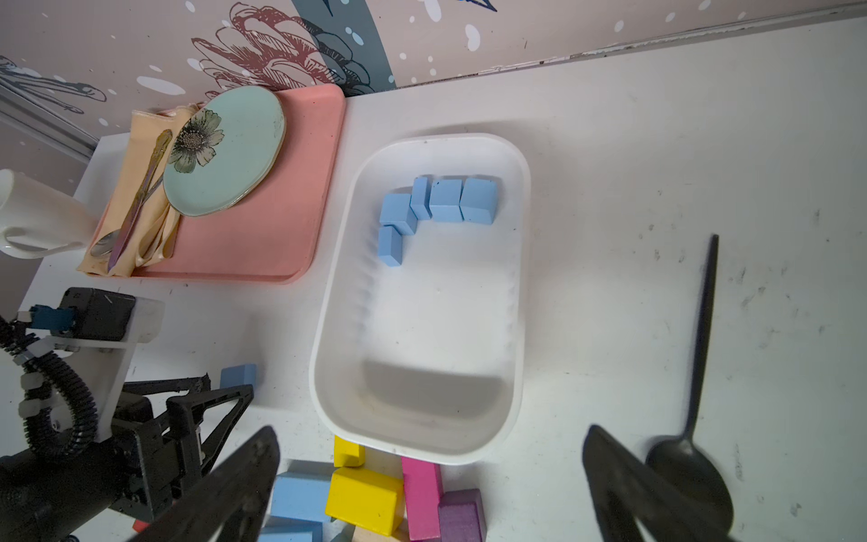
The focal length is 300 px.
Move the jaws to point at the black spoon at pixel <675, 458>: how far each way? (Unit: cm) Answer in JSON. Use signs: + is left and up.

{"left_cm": -17.0, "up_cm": -11.9}

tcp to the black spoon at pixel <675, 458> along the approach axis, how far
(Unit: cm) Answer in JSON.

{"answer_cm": 7.4}

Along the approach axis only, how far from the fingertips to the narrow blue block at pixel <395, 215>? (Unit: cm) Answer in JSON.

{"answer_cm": 23.1}

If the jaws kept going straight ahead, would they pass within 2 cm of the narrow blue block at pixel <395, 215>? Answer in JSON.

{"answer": false}

